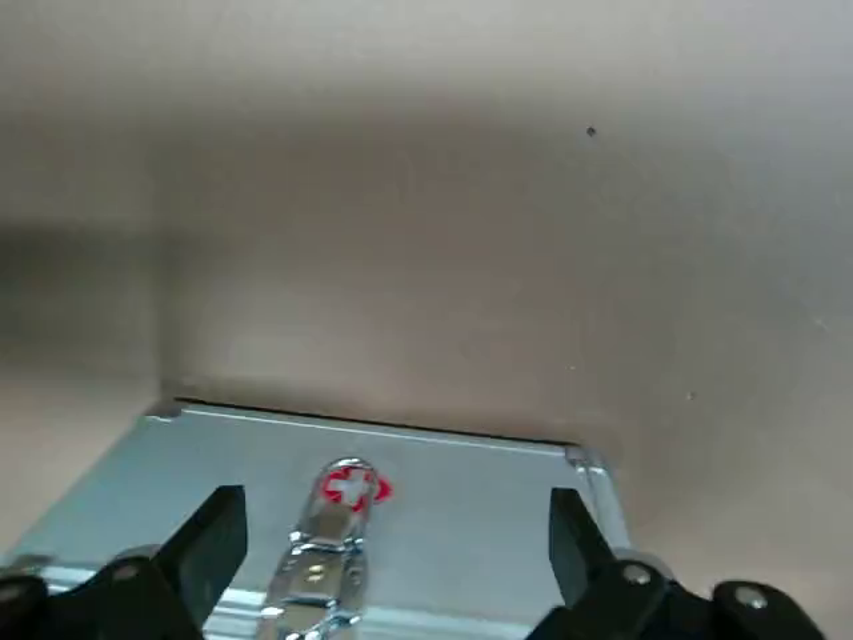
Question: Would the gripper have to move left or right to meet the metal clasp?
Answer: left

